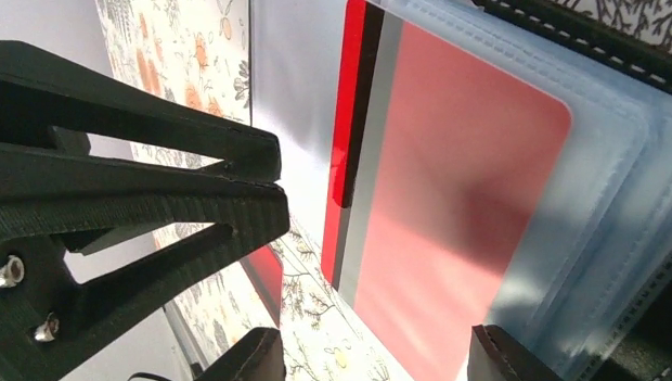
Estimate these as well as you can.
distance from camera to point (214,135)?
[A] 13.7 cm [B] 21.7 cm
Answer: [A]
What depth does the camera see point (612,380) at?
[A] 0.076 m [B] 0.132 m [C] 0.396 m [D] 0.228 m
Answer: [A]
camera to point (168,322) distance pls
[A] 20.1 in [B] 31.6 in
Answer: [B]
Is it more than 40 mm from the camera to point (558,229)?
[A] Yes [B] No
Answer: [A]
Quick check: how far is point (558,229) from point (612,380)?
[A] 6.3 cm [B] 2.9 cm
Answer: [B]
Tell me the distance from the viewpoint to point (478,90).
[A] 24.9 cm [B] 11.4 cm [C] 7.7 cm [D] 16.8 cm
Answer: [C]
